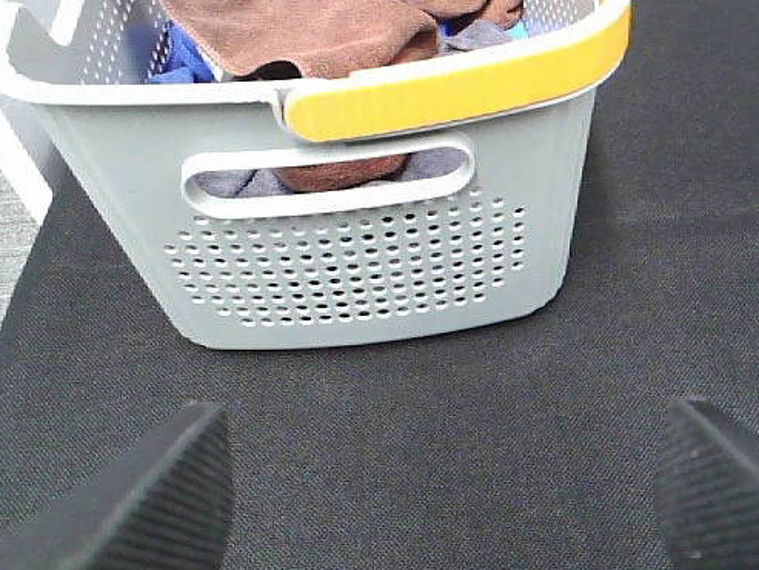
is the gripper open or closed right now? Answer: Open
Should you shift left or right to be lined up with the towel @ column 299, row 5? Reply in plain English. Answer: With the gripper as reference, the towel @ column 299, row 5 sits to the left.
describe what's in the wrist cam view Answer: A light grey plastic basket with a yellow handle, filled with brown, grey and blue cloths, sits on a black fabric surface in front of two dark ribbed gripper fingers.
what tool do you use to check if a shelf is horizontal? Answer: A spirit level
